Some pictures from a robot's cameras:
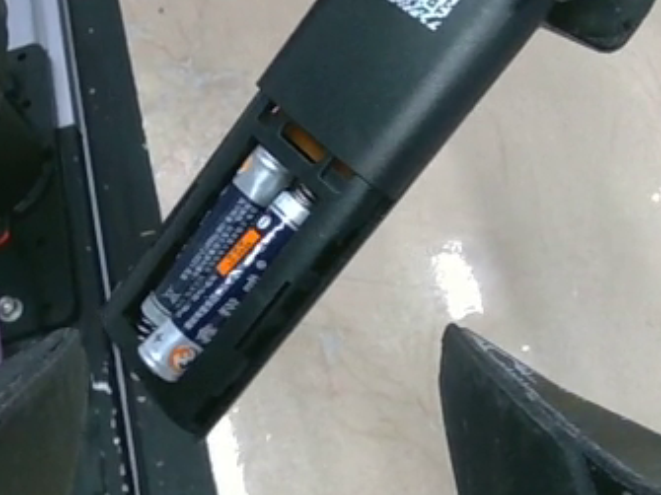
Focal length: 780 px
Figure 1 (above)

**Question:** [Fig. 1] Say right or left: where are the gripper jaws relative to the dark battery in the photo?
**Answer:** right

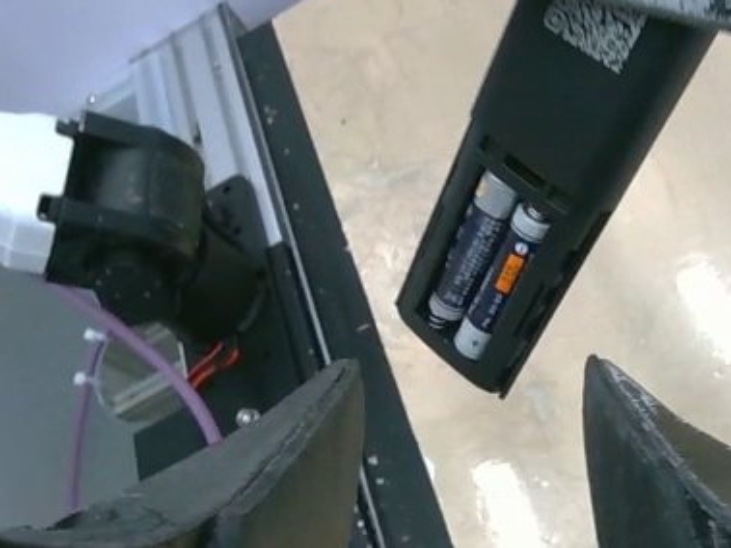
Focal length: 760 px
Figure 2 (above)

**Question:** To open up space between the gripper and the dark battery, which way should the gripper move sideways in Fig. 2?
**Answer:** left

